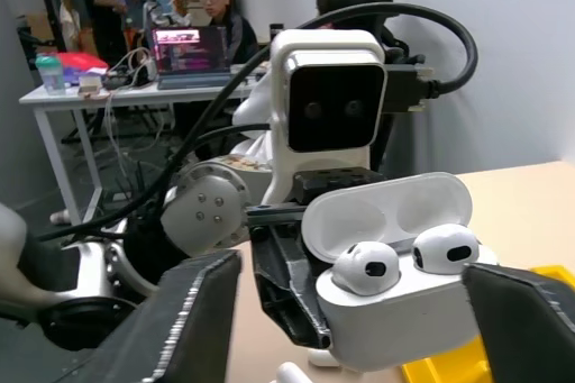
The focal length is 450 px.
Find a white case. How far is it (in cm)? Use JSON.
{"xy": [421, 318], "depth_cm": 12.4}
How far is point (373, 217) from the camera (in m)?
0.137
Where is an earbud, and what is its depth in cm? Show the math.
Pixel: (366, 270)
Endpoints: (332, 268), (399, 268)
Size in pixels = 399 - 332 = 67 px
Actual size ≈ 1.8 cm
Distance from the camera = focal length * actual size / size in pixels = 450 * 1.8 / 67 = 12.1 cm
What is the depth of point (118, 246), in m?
0.316
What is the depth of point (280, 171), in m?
0.208
